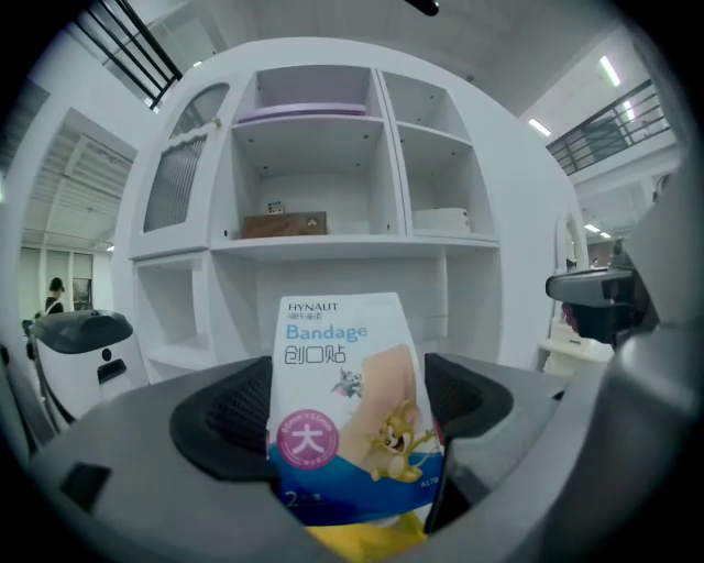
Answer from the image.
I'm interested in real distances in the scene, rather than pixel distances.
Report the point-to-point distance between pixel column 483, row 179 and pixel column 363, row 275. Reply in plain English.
Looks like 0.47 m.
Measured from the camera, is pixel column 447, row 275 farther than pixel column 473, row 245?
yes
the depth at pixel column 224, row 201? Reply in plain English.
Looks like 0.31 m.
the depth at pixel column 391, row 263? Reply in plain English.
About 0.57 m.
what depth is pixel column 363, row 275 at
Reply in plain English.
Its depth is about 0.56 m.
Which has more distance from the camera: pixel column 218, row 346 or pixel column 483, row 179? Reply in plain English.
Pixel column 483, row 179, it's more distant.
